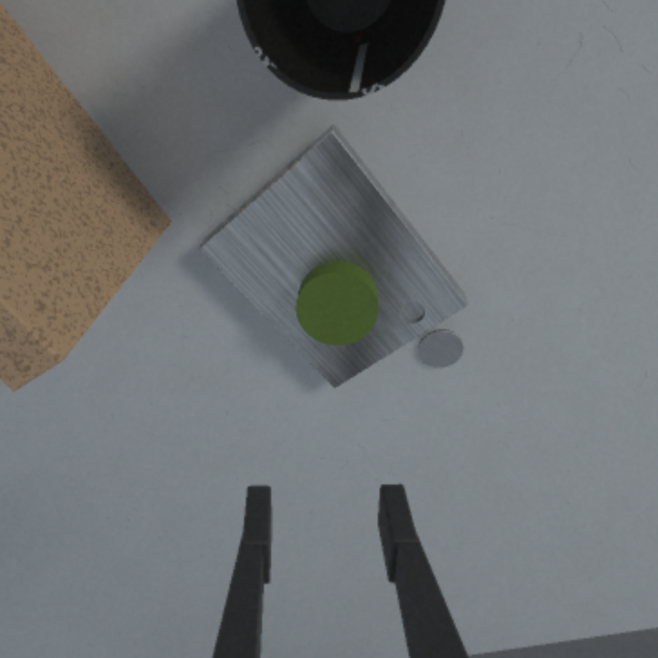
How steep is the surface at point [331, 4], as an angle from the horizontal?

0 deg

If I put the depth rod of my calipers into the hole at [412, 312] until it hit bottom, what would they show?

3 millimetres

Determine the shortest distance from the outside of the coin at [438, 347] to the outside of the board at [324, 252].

8 millimetres

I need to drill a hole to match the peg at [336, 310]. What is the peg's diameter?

38 millimetres

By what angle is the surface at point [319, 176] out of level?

0 deg

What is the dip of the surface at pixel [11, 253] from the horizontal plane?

90 deg

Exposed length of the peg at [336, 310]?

12 millimetres

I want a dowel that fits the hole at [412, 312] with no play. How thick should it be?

12 millimetres

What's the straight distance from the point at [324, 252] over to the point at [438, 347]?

81 millimetres

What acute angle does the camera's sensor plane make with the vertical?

60 deg

